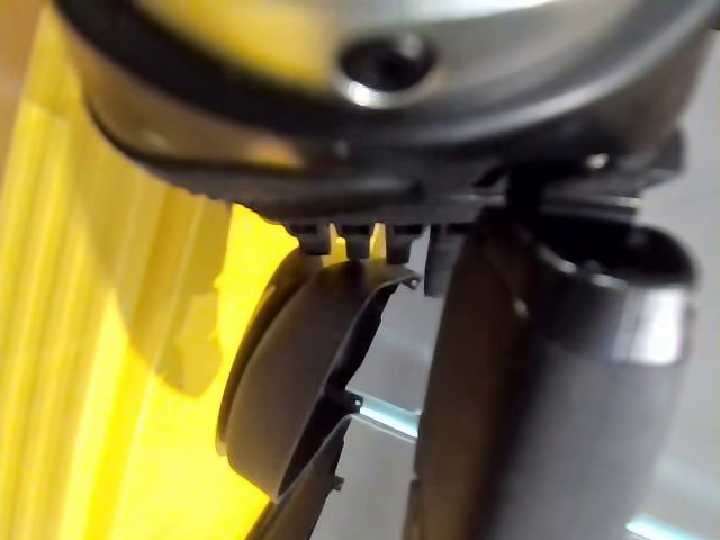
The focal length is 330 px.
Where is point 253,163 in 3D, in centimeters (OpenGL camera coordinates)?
(-1.8, 1.9, -4.8)

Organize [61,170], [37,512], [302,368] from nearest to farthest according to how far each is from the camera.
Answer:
[61,170], [37,512], [302,368]

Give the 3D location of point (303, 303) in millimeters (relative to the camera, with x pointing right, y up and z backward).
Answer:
(-38, -6, -169)

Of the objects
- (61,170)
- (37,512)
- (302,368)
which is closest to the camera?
(61,170)

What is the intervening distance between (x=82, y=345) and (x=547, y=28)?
123mm

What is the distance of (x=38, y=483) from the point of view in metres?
0.095

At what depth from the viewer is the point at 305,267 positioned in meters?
0.180

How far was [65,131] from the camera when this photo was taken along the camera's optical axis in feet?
0.229

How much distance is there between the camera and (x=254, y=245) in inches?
5.75

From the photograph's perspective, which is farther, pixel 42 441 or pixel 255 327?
pixel 255 327

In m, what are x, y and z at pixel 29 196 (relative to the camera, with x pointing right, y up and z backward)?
(-0.075, 0.021, -0.070)

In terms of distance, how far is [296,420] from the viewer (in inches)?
6.43

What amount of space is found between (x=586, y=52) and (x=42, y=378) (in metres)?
0.132

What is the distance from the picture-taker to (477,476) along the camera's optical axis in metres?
0.048

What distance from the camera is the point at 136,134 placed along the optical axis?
48 mm

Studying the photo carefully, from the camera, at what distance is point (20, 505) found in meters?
0.092

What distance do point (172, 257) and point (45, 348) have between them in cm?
4.0

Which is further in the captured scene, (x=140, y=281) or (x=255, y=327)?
(x=255, y=327)

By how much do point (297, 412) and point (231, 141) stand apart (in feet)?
0.470

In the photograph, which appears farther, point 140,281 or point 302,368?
point 302,368

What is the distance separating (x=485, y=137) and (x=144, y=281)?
10.5 cm

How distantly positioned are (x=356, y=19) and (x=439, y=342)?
4.9cm

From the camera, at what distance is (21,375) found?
0.269 ft
